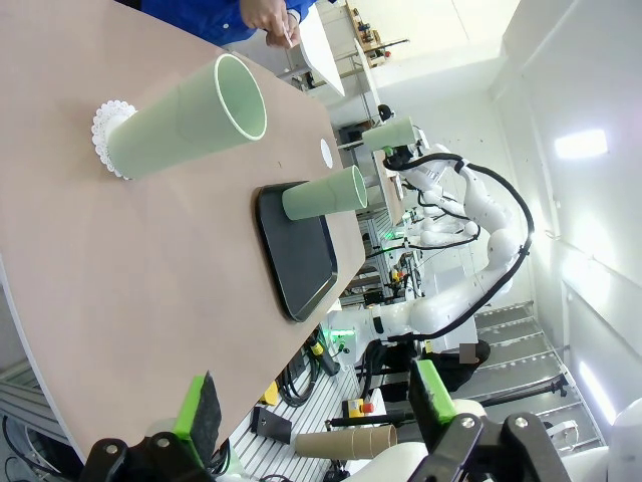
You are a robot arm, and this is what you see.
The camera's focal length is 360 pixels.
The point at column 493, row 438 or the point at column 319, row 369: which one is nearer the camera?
point at column 493, row 438

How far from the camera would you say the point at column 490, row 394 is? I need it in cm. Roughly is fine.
379

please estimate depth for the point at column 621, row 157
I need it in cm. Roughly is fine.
207

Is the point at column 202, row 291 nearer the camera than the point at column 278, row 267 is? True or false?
true

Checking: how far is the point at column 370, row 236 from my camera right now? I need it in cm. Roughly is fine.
273

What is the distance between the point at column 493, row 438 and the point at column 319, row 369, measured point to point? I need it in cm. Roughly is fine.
103

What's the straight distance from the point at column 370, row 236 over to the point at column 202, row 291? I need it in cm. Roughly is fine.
235

